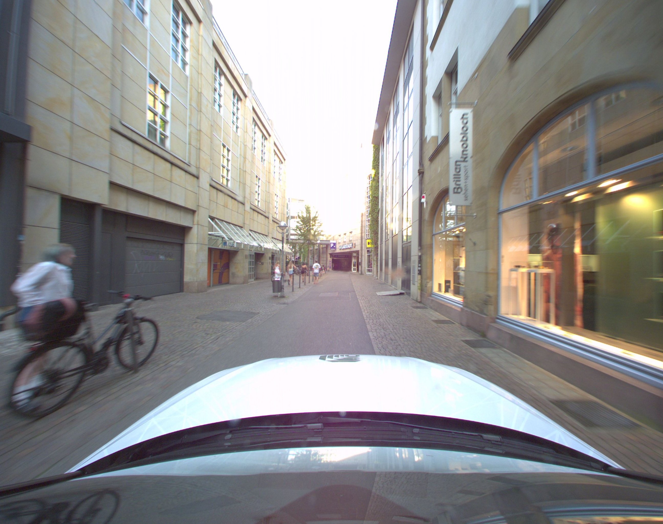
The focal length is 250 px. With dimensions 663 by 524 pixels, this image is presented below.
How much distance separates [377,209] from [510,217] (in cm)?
1837

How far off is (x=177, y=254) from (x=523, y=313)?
13042 mm

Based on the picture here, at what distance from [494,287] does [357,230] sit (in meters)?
29.5

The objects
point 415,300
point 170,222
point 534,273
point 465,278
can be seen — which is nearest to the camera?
point 534,273

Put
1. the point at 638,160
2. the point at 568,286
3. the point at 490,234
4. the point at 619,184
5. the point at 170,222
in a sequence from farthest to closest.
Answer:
the point at 170,222 > the point at 490,234 > the point at 568,286 > the point at 619,184 > the point at 638,160

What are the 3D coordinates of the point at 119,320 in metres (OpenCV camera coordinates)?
(-2.89, 0.78, 3.31)

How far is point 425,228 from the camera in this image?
9.16m

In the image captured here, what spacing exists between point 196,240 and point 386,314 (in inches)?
379

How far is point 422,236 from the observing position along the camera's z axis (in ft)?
31.1

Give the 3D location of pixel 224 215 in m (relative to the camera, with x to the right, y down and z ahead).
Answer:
(-6.43, -2.59, 14.33)

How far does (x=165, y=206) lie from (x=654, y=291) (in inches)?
504

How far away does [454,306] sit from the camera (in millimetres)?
6652

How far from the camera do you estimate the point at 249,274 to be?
17.9m

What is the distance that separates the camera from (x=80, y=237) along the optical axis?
22.7ft

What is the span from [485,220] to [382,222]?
1569 cm

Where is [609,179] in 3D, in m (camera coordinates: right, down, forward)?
(3.37, -0.98, 3.05)

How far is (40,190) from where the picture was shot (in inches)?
226

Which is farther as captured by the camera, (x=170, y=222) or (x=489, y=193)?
(x=170, y=222)

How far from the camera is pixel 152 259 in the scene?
10.1 meters

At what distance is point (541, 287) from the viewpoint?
4305mm

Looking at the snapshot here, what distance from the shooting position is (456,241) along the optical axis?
25.4 feet

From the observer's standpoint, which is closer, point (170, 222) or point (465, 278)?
point (465, 278)

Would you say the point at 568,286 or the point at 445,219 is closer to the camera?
the point at 568,286
